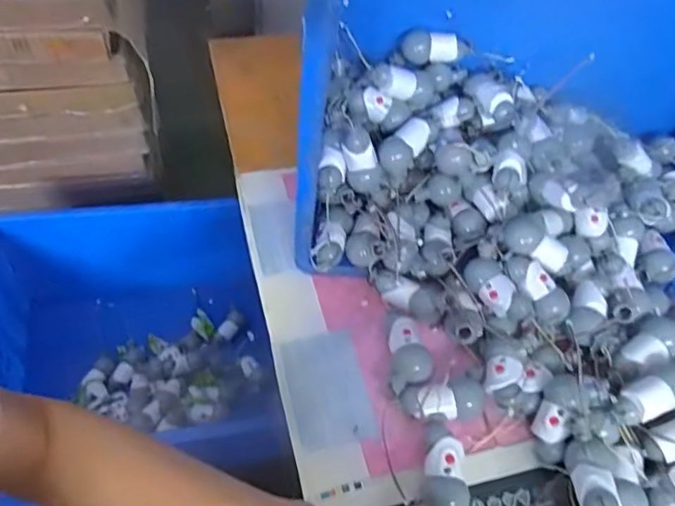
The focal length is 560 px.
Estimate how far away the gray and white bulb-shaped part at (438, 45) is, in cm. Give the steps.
Edges: (399, 46), (469, 46)
Real size ≈ 7.9 cm
Apparent size = 469 - 399 = 70 px
Depth = focal length · real size / apparent size = 560 · 7.9 / 70 = 63.2 cm
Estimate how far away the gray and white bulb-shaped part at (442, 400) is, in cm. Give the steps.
Edges: (403, 409), (484, 393)
Real size ≈ 7.2 cm
Apparent size = √((484 - 403)² + (409 - 393)²) = 83 px
Depth = focal length · real size / apparent size = 560 · 7.2 / 83 = 48.6 cm
